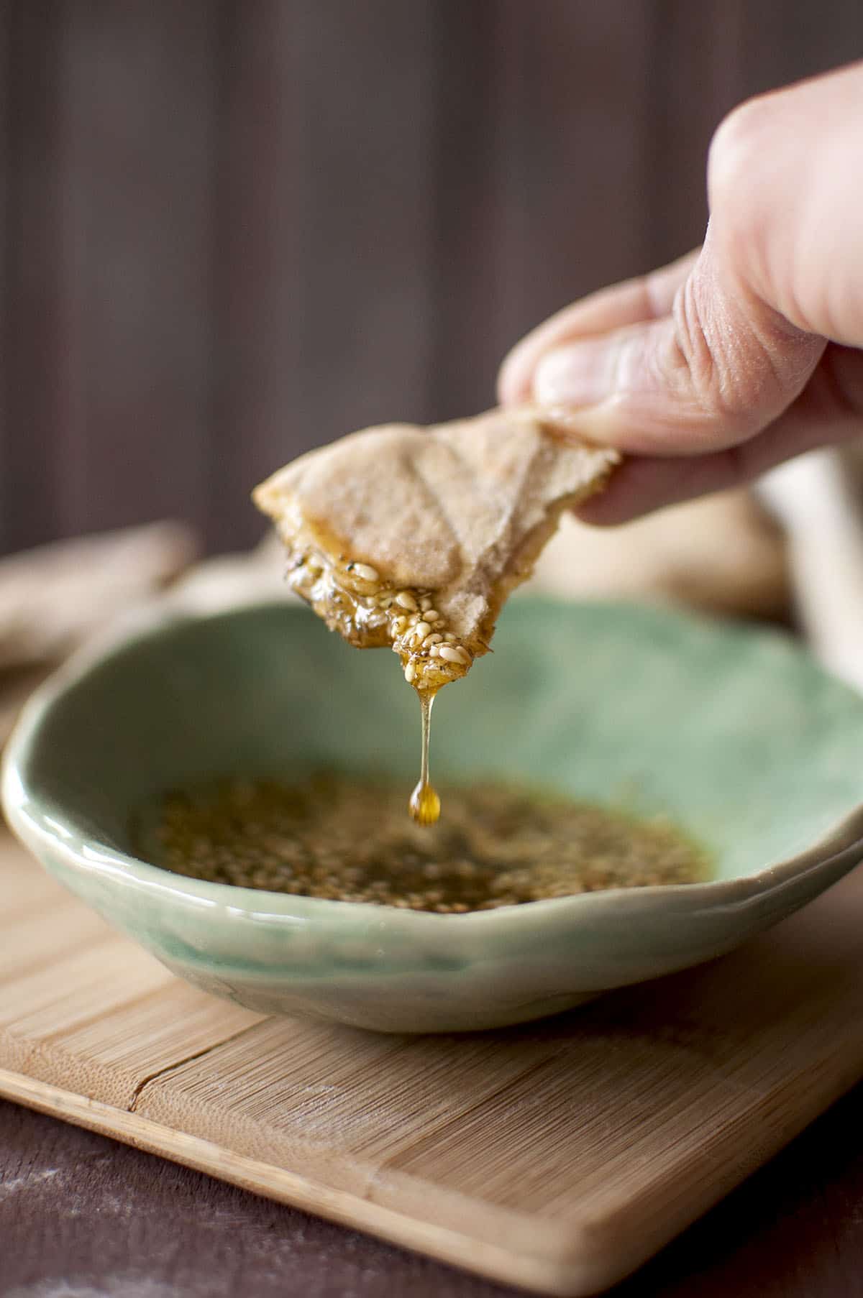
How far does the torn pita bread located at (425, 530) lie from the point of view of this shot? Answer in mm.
312 mm
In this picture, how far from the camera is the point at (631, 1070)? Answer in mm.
289 mm
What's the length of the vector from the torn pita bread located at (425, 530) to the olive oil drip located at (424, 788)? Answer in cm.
4 cm
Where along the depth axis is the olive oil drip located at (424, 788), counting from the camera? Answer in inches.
12 in
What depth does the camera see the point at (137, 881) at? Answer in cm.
27 cm
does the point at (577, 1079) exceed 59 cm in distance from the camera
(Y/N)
N
